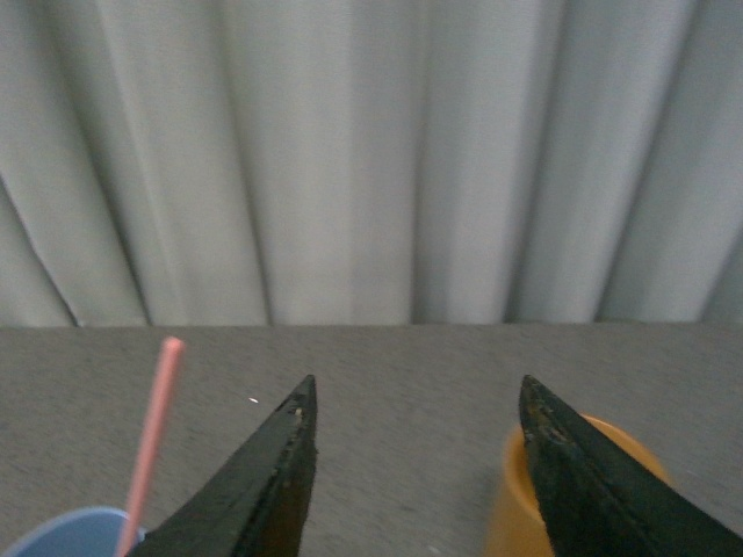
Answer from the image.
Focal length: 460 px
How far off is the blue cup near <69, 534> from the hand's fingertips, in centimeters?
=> 24 centimeters.
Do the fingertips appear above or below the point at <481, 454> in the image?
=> Above.
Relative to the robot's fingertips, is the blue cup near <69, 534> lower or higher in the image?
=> Lower.
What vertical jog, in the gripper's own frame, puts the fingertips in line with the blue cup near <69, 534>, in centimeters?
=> 17 centimeters down.
